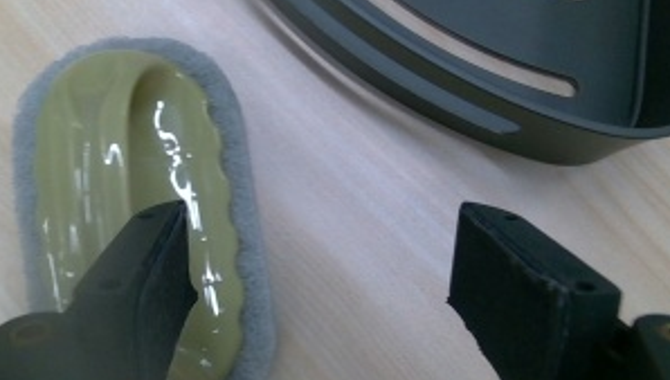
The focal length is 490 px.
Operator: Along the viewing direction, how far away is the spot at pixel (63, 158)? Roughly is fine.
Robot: 13 centimeters.
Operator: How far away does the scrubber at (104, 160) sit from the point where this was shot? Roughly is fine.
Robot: 13 centimeters.
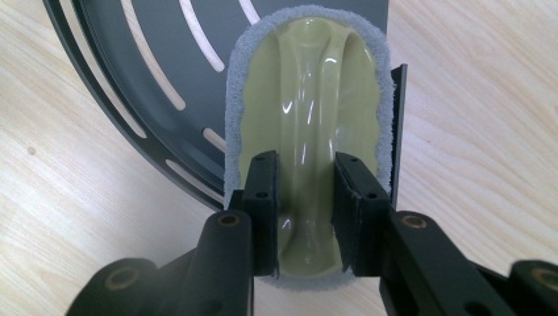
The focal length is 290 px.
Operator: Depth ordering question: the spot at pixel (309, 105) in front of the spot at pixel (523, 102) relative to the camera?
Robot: Yes.
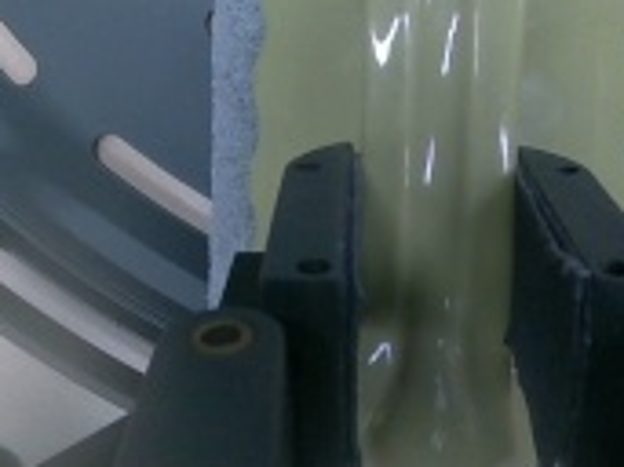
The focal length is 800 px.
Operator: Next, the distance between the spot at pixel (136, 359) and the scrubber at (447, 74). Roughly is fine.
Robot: 13 centimeters.
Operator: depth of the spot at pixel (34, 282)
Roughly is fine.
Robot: 20 centimeters.
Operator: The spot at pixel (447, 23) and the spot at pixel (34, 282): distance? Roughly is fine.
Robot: 14 centimeters.
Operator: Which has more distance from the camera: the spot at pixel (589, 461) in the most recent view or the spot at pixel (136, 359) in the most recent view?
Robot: The spot at pixel (136, 359) in the most recent view.
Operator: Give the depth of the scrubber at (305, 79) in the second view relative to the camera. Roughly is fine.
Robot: 9 centimeters.
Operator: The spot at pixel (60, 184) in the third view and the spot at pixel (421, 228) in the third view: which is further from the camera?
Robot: The spot at pixel (60, 184) in the third view.
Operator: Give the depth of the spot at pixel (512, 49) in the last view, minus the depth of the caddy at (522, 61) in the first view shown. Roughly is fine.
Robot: -11 centimeters.
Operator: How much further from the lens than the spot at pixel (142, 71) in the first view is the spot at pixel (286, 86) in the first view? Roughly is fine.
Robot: 5 centimeters.
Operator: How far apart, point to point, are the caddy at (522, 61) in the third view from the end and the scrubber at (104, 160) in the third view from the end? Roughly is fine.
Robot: 16 centimeters.
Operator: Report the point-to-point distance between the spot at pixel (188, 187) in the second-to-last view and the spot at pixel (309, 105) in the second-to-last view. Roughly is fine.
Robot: 12 centimeters.
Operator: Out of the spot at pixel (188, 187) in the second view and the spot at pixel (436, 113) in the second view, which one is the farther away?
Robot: The spot at pixel (436, 113) in the second view.
